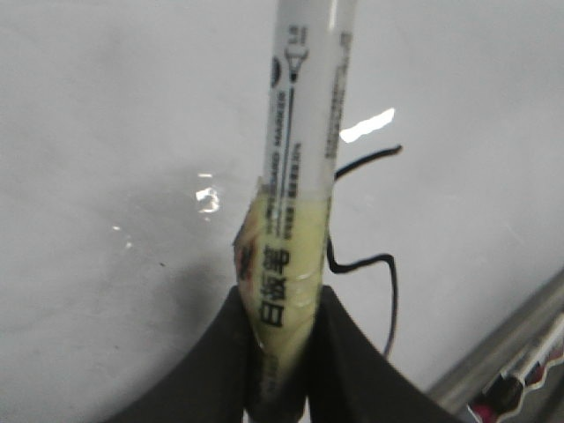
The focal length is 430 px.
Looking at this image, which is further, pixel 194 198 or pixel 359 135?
pixel 359 135

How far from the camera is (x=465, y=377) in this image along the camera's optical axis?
230 mm

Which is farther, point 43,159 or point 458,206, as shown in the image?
point 458,206

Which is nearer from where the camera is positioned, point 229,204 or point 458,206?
point 229,204

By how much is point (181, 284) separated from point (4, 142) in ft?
0.219

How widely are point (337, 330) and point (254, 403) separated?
0.094 ft

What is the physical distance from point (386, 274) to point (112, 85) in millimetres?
136

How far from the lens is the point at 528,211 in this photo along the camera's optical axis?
0.824 feet

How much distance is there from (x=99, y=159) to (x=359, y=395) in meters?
0.103

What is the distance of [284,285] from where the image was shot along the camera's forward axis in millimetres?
91

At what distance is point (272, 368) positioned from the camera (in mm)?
97

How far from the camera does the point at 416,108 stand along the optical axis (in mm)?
201

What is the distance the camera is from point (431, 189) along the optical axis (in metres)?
0.207

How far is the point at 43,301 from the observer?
0.126 meters

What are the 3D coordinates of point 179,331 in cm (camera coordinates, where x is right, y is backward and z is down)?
(-3.4, -14.6, 4.6)

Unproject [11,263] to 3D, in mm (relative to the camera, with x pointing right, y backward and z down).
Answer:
(-75, -122, 19)

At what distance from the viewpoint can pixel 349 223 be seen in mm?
184

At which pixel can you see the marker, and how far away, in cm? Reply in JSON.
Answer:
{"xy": [305, 132], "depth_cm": 8.3}
